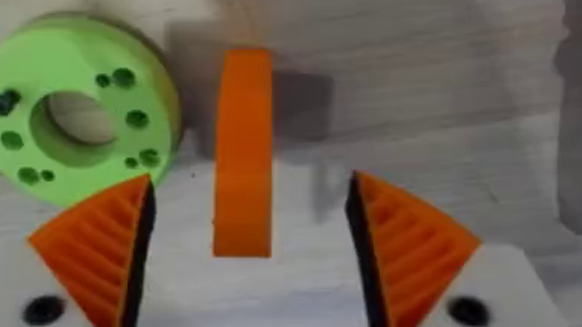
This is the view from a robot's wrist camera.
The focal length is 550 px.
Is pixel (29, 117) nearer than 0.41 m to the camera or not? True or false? True.
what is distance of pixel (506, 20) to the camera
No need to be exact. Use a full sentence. Pixel (506, 20) appears at a camera distance of 0.23 m.
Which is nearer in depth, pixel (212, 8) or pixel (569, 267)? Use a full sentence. Comparing how far pixel (212, 8) and pixel (569, 267) are from the camera, the nearer is pixel (212, 8).
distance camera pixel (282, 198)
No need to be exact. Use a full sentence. Pixel (282, 198) sits 0.28 m from the camera.
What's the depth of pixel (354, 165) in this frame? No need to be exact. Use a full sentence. The depth of pixel (354, 165) is 0.27 m.
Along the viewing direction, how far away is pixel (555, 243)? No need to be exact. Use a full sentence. Measured from the camera, pixel (555, 243) is 0.30 m away.
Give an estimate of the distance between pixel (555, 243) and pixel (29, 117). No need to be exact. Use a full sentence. The distance separating pixel (555, 243) and pixel (29, 117) is roughly 0.27 m.
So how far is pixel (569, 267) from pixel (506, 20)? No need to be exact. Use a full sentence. The Euclidean distance from pixel (569, 267) to pixel (506, 20) measures 0.15 m.
